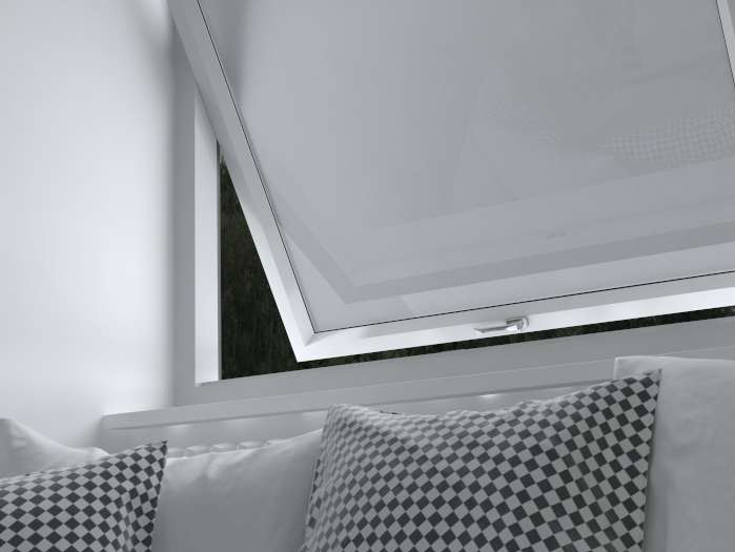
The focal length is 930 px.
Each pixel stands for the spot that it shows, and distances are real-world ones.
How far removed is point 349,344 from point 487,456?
1.33 metres

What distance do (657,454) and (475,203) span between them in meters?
1.14

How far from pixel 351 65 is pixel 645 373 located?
4.07ft

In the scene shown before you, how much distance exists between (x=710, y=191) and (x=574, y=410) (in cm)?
96

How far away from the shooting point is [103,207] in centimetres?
211

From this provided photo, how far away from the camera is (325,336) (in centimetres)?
246

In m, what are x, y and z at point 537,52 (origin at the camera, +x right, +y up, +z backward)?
(0.36, 0.47, -1.95)

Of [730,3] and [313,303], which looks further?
[313,303]

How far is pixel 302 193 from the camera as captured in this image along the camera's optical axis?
2.35 metres

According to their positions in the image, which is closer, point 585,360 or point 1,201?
point 585,360

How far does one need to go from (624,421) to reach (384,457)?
30cm

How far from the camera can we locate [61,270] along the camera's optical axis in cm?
199

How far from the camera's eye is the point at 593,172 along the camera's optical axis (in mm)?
1988

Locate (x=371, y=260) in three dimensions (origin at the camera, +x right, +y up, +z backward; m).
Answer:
(0.01, 0.04, -2.33)

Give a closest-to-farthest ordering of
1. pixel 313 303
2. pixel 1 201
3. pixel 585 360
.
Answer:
pixel 585 360 < pixel 1 201 < pixel 313 303

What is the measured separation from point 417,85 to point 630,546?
132 cm

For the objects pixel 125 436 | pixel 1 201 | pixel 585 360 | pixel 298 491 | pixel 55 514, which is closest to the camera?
pixel 55 514

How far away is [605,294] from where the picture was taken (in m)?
2.06

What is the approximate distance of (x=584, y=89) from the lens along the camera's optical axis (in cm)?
193

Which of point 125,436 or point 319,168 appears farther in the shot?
point 319,168

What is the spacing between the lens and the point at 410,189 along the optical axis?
7.23 feet

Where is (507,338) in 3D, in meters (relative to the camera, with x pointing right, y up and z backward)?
(0.96, -0.43, -6.38)

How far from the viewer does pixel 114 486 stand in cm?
130
